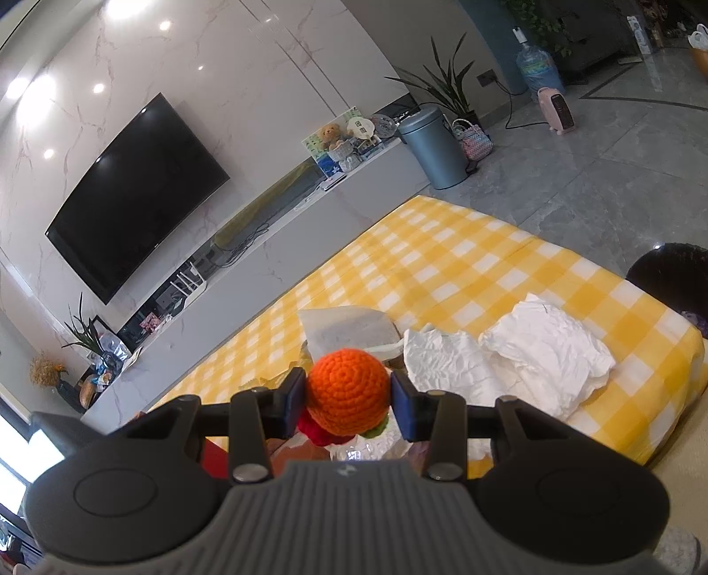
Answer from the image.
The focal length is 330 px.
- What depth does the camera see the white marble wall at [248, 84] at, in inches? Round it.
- around 60 in
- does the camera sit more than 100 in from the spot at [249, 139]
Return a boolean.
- false
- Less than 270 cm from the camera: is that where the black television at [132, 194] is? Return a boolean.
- true
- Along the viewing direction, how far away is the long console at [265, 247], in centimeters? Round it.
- around 171 cm
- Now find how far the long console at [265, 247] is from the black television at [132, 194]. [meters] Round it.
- around 0.88 m
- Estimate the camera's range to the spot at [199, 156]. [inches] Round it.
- around 61 in
